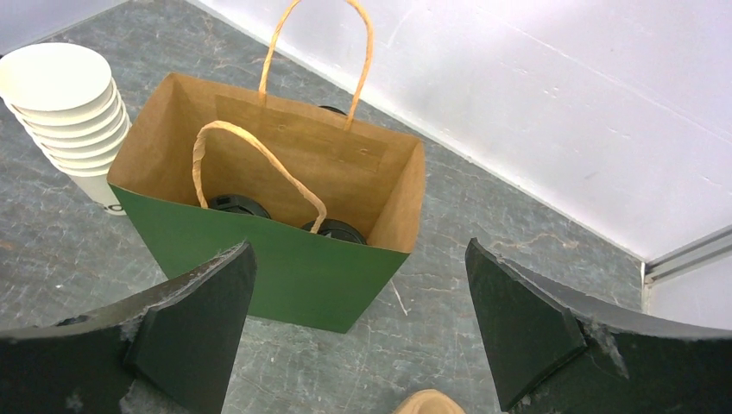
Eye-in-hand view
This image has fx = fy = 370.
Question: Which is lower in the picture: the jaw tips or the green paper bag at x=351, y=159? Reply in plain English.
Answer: The jaw tips are lower in the picture.

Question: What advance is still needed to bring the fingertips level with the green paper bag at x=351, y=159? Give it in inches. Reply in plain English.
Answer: Along the tool axis, the green paper bag at x=351, y=159 sits beyond the tool tip by 7.0 inches.

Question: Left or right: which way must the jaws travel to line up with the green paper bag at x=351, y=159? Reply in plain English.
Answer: To line up with the green paper bag at x=351, y=159, the gripper must shift left.

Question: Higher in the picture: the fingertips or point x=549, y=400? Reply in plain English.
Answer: In the picture, the fingertips appear higher than point x=549, y=400.

